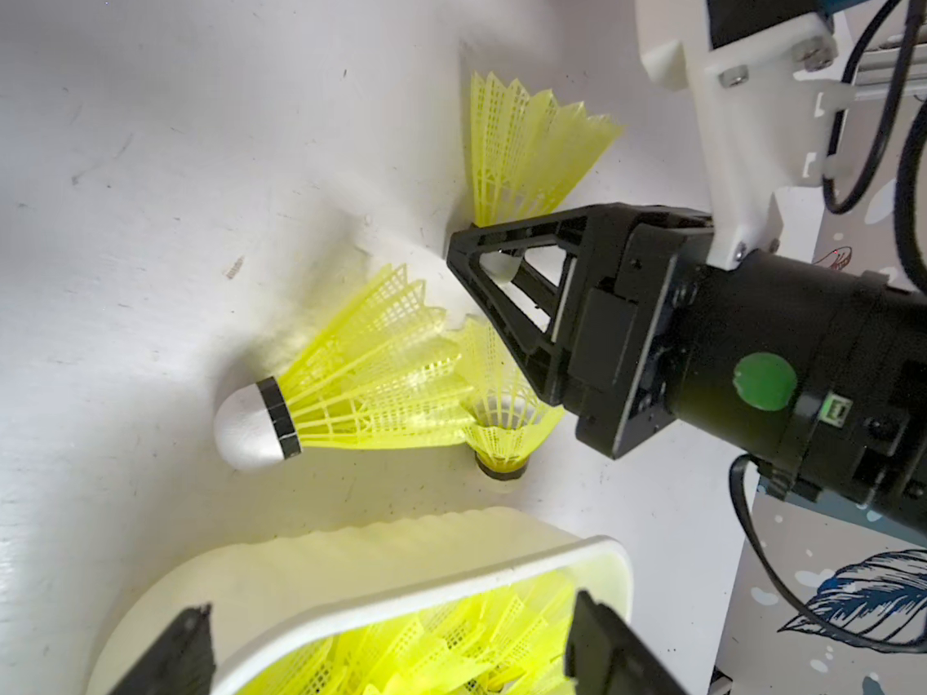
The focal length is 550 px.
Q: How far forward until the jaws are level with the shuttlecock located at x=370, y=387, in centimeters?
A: 9.0
